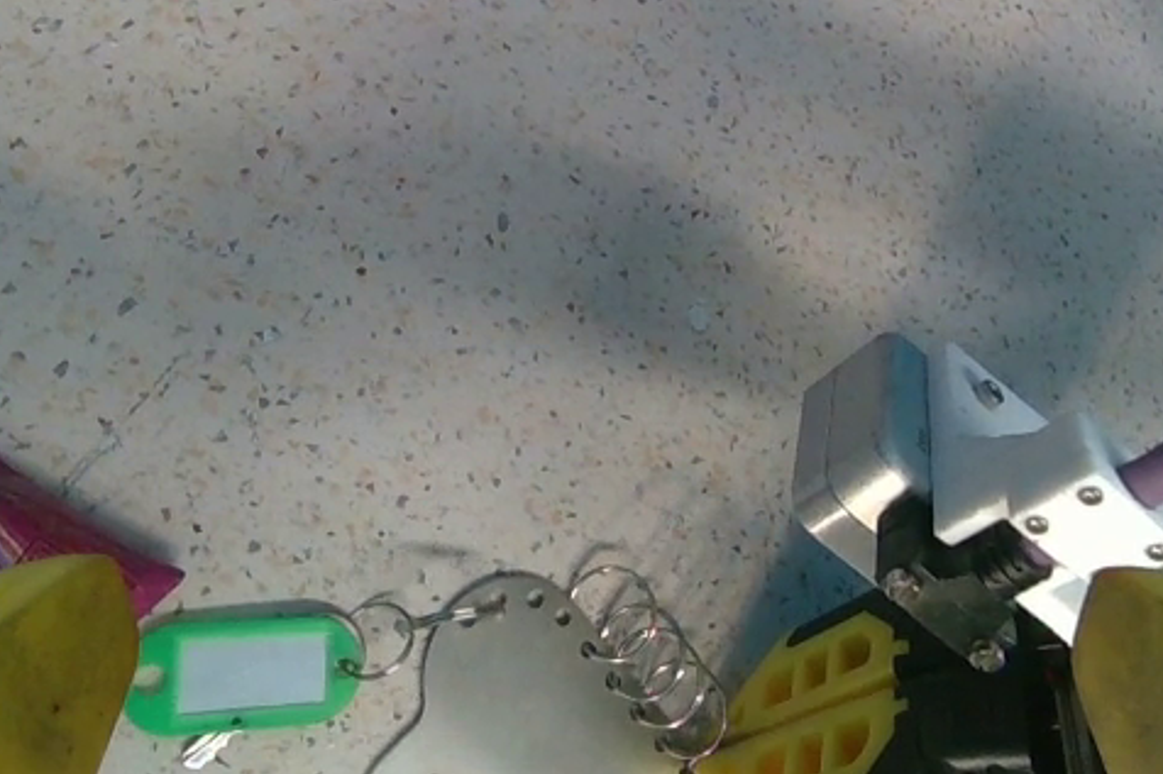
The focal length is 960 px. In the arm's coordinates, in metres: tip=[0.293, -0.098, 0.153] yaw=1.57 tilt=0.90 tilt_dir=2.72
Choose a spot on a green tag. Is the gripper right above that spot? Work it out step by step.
Green tag: at (211, 675)
Going straight down, the gripper lands at: (321, 593)
Offset right in the image: about -0.023 m
Offset up in the image: about -0.017 m
Image right, in the arm's axes = (cos(yaw), sin(yaw)) = (cos(1.57), sin(1.57)) = (0.001, 1.000)
Image up, in the arm's axes = (-sin(yaw), cos(yaw)) = (-1.000, 0.001)
Move = offset right * image right + offset up * image up = -0.023 * (0.001, 1.000) + (-0.017) * (-1.000, 0.001) = (0.017, -0.023) m
New position = tip + move = (0.293, -0.098) + (0.017, -0.023) = (0.310, -0.121) m
Length of the move = sqrt(0.017^2 + (-0.023)^2) = 0.029 m
Lined up (within 0.02 m)? 0.029 >= 0.02, so no
